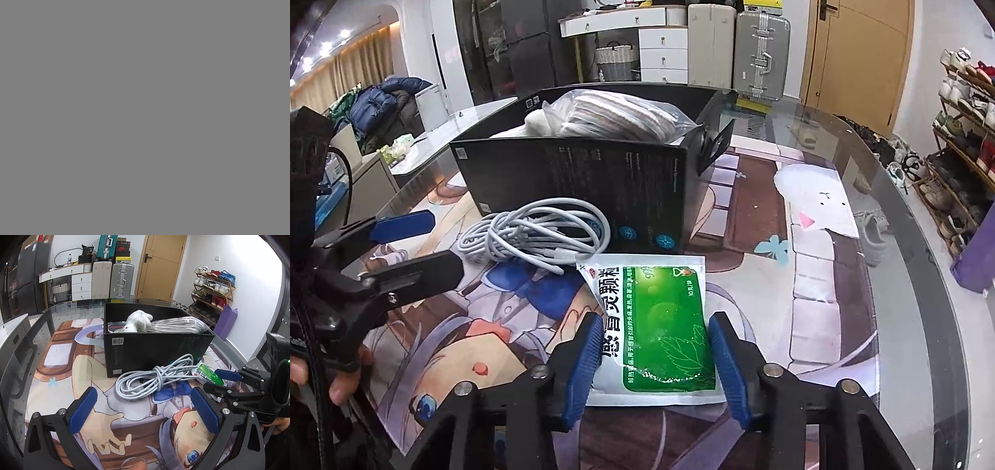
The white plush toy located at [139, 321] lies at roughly 16.0 cm from the camera.
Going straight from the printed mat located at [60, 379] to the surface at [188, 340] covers 20.1 cm.
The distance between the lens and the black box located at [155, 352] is 15.0 cm.
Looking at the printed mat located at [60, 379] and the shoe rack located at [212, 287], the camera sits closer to the printed mat.
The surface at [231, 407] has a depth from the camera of 10.0 cm.
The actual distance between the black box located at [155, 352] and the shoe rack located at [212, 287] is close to 163.0 cm.
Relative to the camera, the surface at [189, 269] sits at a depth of 166.1 cm.
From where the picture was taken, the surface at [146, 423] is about 11.5 cm away.
